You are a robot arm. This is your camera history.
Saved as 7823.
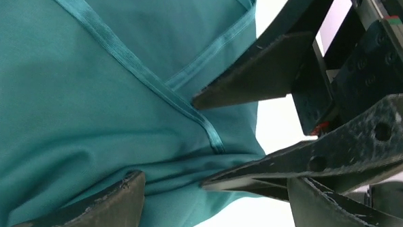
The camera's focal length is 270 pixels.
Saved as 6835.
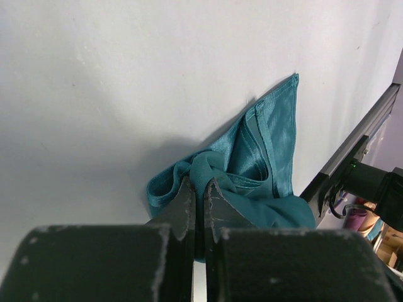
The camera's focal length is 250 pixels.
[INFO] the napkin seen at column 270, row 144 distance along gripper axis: 5.3 cm
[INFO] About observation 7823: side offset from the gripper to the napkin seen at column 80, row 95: left: 6.7 cm
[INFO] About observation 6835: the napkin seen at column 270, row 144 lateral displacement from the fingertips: right: 5.9 cm
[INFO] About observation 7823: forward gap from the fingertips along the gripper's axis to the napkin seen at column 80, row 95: 2.3 cm
